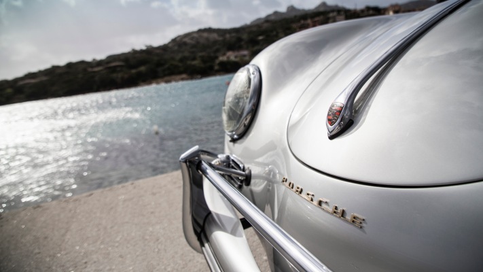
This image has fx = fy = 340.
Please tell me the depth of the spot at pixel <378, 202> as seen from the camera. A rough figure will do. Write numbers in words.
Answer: Forty-two centimetres
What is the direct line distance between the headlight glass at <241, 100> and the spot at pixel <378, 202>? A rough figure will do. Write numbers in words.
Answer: Forty-three centimetres
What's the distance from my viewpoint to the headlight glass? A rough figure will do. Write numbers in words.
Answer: Seventy-nine centimetres
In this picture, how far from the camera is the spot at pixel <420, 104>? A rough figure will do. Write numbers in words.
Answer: Forty-seven centimetres
